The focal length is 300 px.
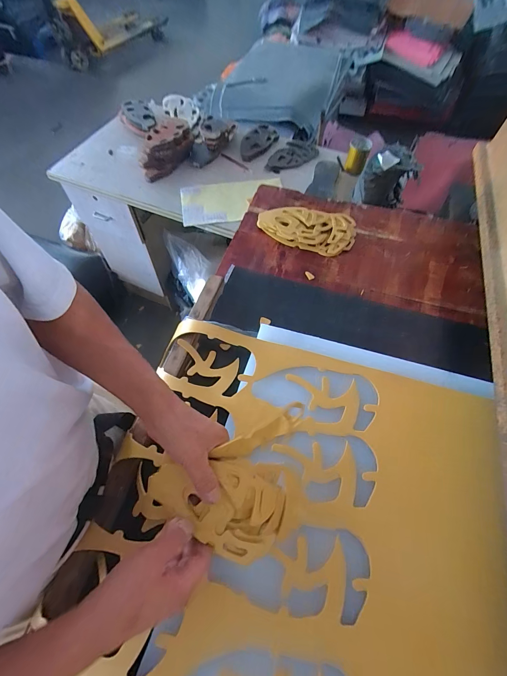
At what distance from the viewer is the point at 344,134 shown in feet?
6.56

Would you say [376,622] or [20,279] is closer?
[20,279]

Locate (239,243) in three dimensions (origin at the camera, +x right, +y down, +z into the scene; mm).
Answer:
(-35, -231, 739)

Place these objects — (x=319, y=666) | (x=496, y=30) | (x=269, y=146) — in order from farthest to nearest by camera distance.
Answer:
(x=496, y=30)
(x=269, y=146)
(x=319, y=666)

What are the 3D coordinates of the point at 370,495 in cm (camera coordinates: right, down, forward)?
(16.9, 22.7, 43.8)

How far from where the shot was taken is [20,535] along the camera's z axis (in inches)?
10.31

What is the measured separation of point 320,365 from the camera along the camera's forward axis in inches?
21.42

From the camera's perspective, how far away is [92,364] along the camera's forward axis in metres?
0.37

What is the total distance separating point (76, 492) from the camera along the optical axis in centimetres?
33.6

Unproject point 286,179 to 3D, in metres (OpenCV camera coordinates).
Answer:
(0.119, -0.574, 1.099)

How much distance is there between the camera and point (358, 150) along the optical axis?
3.403 feet

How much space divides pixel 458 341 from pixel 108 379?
2.043 ft

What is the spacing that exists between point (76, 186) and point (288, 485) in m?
1.22

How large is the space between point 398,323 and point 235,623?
54.7 cm

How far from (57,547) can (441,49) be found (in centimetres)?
279.9

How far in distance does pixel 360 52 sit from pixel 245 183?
1642 mm

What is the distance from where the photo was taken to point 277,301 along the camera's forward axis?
2.113 ft

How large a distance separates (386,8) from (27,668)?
9.330ft

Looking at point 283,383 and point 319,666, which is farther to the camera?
point 283,383

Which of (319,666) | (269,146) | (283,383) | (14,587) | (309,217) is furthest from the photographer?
(269,146)

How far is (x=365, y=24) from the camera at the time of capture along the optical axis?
1849 millimetres

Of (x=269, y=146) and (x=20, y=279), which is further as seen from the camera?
(x=269, y=146)

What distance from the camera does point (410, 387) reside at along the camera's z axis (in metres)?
0.51
